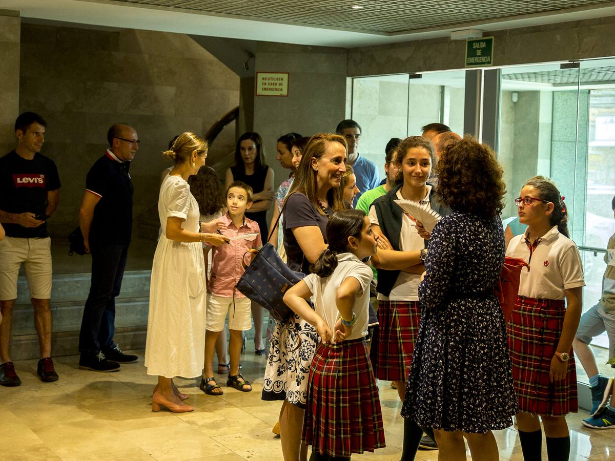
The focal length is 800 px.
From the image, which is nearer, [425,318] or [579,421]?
[425,318]

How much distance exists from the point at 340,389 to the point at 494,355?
0.63 meters

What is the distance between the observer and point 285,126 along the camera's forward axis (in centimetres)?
751

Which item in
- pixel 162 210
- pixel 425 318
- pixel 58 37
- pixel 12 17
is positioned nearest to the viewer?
pixel 425 318

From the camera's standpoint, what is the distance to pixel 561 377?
11.8ft

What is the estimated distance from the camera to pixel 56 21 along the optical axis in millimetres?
10602

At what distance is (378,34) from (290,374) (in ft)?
12.2

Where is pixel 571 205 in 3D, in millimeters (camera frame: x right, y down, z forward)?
(1849, -178, 5489)

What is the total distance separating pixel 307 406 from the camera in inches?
131

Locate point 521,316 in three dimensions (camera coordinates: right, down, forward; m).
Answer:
(1.02, 0.41, 3.76)

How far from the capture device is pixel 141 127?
1121cm

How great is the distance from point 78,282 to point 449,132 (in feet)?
13.0

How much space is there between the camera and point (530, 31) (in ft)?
18.3

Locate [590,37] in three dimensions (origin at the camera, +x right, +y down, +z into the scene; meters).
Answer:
(1.87, -1.28, 5.18)

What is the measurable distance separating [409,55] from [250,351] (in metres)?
2.92

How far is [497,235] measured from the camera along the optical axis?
311 cm

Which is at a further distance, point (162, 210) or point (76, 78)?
point (76, 78)

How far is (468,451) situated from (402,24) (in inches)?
126

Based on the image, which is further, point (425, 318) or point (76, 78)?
point (76, 78)

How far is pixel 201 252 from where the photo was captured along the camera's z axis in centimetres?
521

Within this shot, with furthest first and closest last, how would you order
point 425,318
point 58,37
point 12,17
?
1. point 58,37
2. point 12,17
3. point 425,318

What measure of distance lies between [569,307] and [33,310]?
4.59m

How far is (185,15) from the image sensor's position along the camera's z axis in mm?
6000
